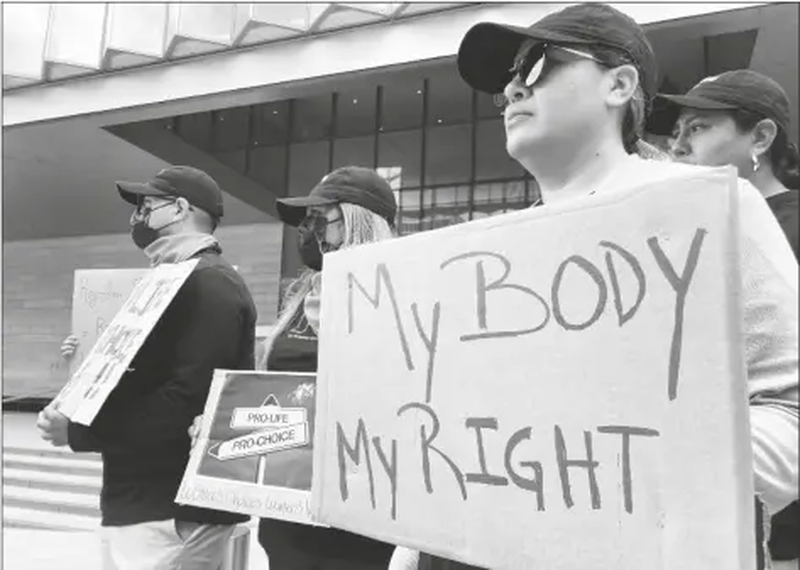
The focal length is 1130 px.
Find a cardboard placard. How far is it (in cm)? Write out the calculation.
Pixel: (120, 342)
Opposite edges: (68, 416), (191, 259)
Size in pixels = √((191 - 68)² + (416 - 259)²) = 199 px
True size ≈ 44.8 cm
Distance = focal length × true size / size in pixels = 1130 × 44.8 / 199 = 254.4 cm
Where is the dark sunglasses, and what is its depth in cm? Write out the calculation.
Pixel: (545, 61)
Opposite edges: (509, 70), (594, 56)
Size in pixels = √((594 - 509)² + (70 - 56)²) = 86 px
True size ≈ 12.6 cm
Distance = focal length × true size / size in pixels = 1130 × 12.6 / 86 = 165.6 cm
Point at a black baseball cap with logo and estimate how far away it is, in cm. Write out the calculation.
Pixel: (726, 98)
Opposite edges: (653, 109), (785, 92)
Size in pixels = √((785 - 653)² + (109 - 92)²) = 133 px
True size ≈ 23.7 cm
Distance = focal length × true size / size in pixels = 1130 × 23.7 / 133 = 201.4 cm
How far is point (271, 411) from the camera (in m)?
2.407
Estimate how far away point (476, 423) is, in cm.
149.3
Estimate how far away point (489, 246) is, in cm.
151.1
